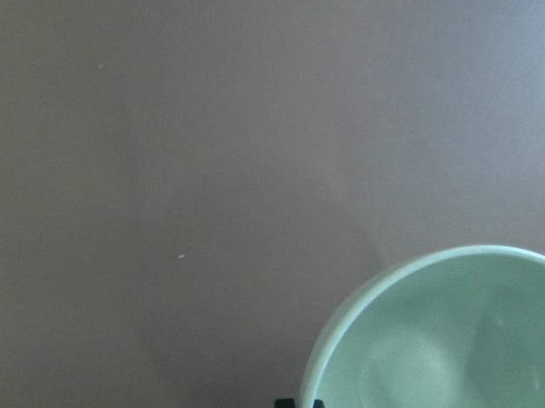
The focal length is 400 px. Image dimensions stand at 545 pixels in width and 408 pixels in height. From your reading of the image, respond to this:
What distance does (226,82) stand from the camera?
22.9cm

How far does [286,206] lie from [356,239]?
0.05 metres

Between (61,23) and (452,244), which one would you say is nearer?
(61,23)

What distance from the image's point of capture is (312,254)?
235 mm

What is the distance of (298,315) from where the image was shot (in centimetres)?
23.3

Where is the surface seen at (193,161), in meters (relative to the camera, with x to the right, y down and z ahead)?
(-0.044, -0.024, 0.225)

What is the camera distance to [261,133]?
0.23 metres

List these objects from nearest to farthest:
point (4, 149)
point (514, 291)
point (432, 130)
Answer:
point (514, 291), point (4, 149), point (432, 130)

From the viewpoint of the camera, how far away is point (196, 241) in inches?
8.81

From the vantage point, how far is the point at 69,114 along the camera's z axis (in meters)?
0.21

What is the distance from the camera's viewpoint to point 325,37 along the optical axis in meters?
0.24

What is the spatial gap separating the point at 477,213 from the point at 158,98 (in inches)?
8.12

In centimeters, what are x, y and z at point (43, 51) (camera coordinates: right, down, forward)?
(-12.0, -8.0, 21.1)

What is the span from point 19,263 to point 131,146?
0.08 m

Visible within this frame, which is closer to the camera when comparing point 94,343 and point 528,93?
point 94,343

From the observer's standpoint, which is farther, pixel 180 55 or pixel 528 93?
pixel 528 93

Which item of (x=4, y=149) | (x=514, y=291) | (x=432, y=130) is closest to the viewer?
(x=514, y=291)

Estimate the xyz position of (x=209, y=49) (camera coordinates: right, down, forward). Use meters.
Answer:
(-0.035, -0.087, 0.228)

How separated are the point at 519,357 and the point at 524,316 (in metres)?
0.02

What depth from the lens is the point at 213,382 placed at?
8.78 inches

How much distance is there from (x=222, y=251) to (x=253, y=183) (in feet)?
0.14

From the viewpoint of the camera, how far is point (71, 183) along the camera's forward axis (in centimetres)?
21.3

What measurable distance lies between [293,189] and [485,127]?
0.13m
